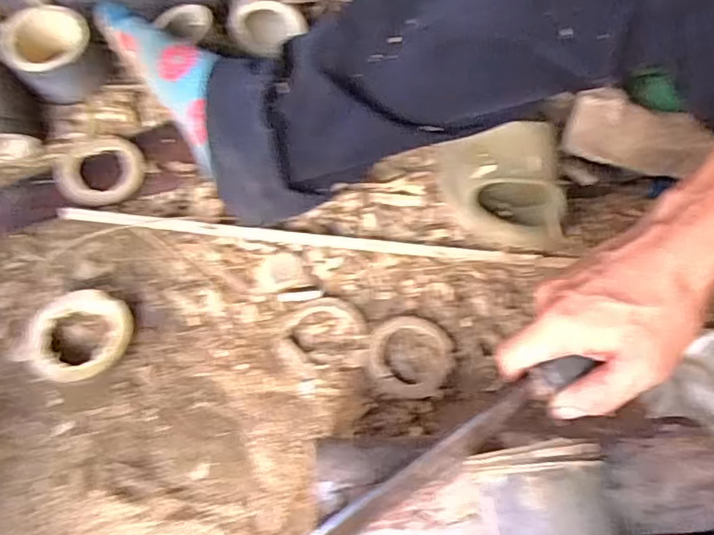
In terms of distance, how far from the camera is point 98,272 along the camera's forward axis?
1.581 ft

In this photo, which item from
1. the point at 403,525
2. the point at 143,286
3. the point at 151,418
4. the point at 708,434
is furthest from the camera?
the point at 143,286

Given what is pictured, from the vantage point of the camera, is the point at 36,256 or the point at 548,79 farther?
the point at 36,256

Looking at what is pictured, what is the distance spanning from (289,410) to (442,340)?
0.435ft

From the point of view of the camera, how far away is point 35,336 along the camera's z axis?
435mm

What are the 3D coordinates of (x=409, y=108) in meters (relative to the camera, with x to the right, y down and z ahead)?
(0.043, -0.131, 0.472)

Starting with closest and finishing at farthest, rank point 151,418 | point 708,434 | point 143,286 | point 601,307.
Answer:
point 601,307, point 708,434, point 151,418, point 143,286

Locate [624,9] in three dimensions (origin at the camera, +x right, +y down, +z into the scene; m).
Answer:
(0.186, -0.179, 0.398)

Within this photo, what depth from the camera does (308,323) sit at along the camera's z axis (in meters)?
0.477

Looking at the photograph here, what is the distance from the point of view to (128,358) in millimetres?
452

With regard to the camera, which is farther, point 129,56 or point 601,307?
point 129,56

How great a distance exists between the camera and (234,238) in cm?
49.8

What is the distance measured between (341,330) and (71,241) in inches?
9.75

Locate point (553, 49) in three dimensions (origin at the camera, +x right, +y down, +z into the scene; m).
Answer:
(0.144, -0.160, 0.421)

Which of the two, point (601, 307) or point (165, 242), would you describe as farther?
point (165, 242)

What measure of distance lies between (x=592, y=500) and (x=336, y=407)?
19.5 centimetres

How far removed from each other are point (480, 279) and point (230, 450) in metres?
0.247

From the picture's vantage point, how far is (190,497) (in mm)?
398

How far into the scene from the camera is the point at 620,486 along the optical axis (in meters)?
0.364

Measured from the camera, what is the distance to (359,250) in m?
0.505

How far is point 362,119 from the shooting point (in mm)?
462

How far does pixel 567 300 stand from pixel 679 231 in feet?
0.215

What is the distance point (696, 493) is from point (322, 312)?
0.958 feet
